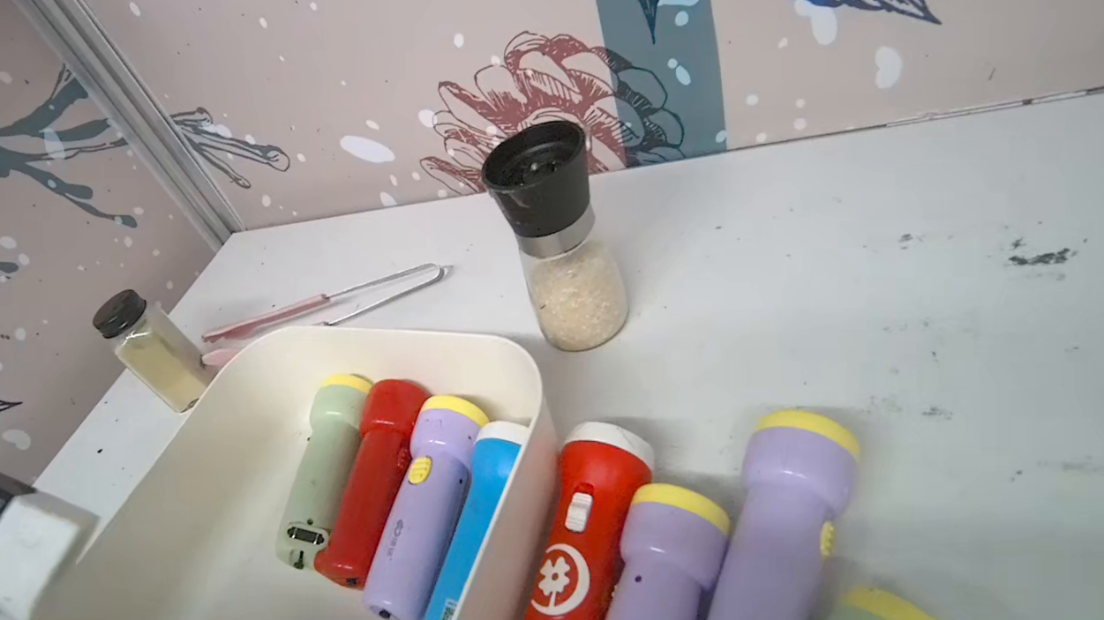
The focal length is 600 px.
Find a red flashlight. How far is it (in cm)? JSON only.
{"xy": [397, 399], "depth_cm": 38.3}
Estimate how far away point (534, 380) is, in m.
0.315
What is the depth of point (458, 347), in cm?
35.1
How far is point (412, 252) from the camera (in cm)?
57.5
